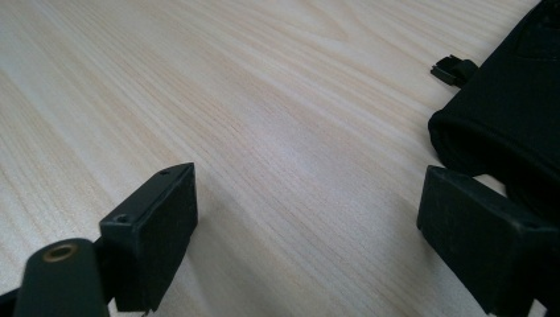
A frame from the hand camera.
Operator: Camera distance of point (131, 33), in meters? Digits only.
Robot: 0.152
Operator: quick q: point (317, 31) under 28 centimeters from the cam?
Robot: yes
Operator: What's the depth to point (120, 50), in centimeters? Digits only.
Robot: 14.6
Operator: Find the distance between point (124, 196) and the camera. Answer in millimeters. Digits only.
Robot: 107
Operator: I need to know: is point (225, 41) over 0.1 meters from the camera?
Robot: yes
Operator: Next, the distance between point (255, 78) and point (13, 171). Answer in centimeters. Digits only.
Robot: 10.6
